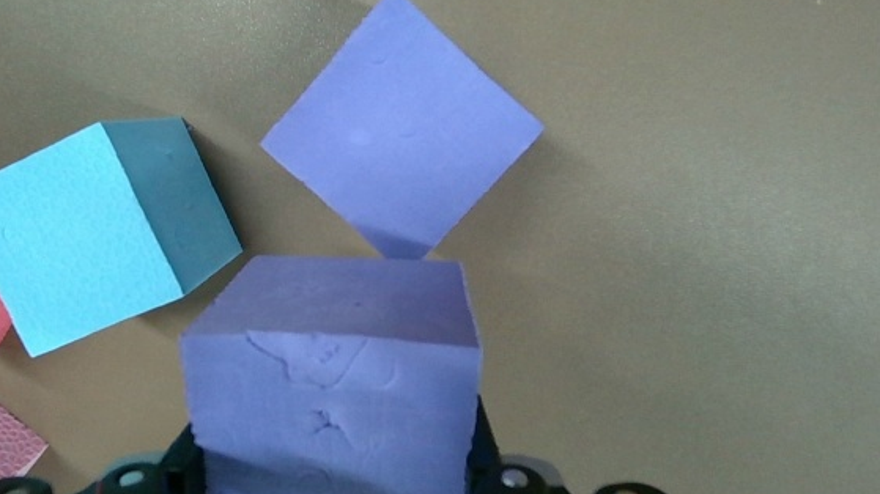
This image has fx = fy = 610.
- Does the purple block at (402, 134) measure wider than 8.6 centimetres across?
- no
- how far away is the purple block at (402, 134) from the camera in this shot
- 17.8 centimetres
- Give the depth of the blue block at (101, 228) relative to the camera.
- 19.0 centimetres
